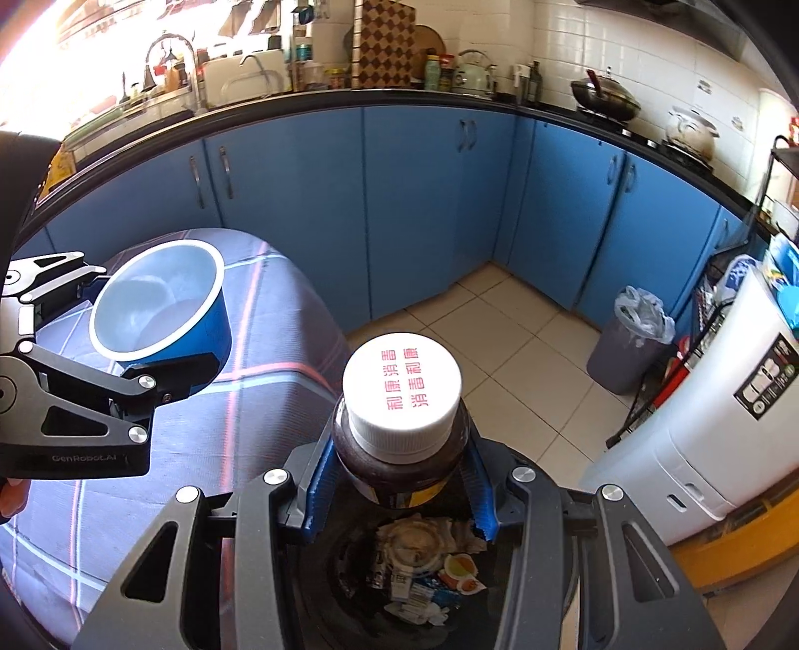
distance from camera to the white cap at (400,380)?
It's about 0.074 meters away.

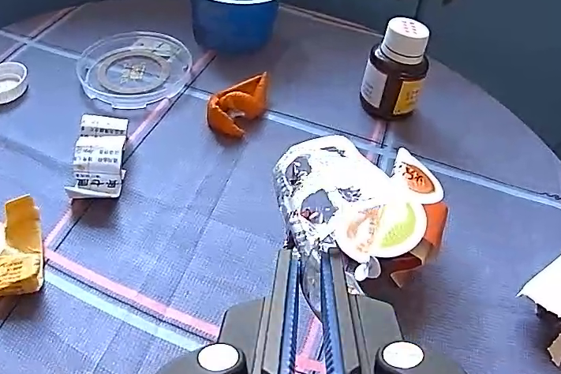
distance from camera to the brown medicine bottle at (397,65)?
It's about 0.331 meters away.

